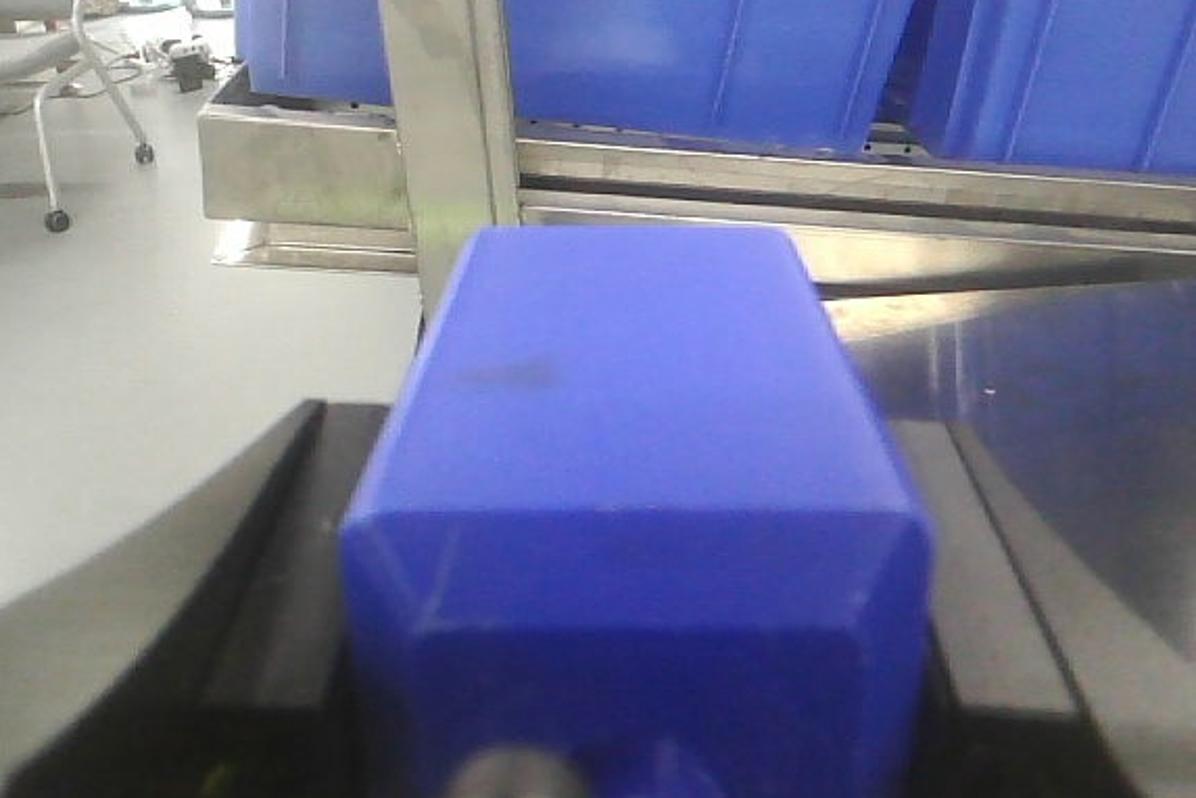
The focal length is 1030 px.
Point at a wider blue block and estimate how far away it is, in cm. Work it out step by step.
Pixel: (635, 540)
Opposite edges: (347, 517), (923, 517)
Size in the image = 923 - 347 = 576 px
Actual size ≈ 4.0 cm
Depth = focal length · actual size / size in the image = 1030 · 4.0 / 576 = 7.2 cm
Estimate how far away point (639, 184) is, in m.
0.655
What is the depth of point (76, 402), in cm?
176.7
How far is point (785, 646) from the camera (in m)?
0.070
